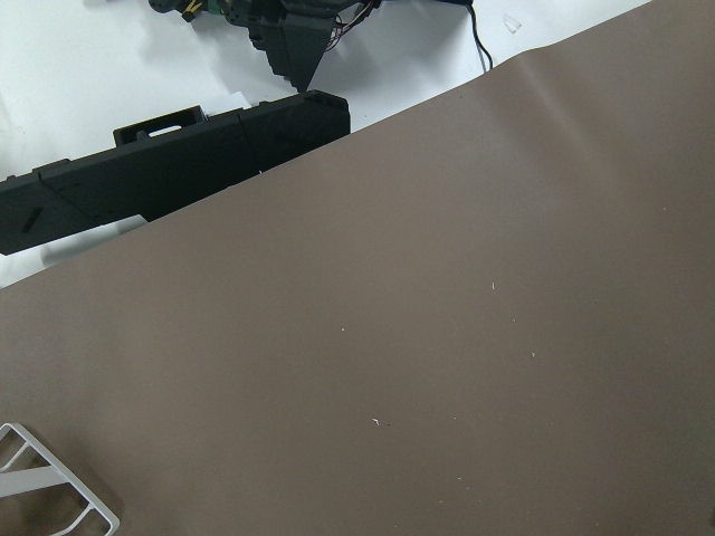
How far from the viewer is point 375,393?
0.461 meters

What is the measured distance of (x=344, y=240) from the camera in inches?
19.62

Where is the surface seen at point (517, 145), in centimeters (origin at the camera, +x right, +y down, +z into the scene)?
(16.2, -12.7, 52.7)

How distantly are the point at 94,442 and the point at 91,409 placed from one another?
2.9cm

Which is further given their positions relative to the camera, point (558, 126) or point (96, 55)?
point (96, 55)

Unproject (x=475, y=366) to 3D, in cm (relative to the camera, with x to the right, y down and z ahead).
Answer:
(10.6, 8.6, 46.9)

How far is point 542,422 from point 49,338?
17.62 inches

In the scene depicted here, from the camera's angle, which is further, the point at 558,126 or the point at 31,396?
the point at 558,126

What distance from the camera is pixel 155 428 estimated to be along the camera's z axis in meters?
0.452

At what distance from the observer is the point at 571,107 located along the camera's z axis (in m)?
0.539

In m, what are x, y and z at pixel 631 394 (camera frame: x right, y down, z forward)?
(0.244, 0.111, 0.463)

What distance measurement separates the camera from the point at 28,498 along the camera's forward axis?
434mm

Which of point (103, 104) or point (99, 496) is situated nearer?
point (99, 496)

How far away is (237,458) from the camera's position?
446 millimetres

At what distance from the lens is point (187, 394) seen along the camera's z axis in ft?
1.507

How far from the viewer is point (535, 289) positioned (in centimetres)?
48.8

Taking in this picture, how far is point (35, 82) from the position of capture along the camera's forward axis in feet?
2.150

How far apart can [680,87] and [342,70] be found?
15.19 inches

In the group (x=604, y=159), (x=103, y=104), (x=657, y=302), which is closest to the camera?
(x=657, y=302)

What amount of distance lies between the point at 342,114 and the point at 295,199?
0.100 m

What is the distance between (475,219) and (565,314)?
122 millimetres

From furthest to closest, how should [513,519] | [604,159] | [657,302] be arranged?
1. [604,159]
2. [657,302]
3. [513,519]

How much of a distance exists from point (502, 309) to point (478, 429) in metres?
0.110
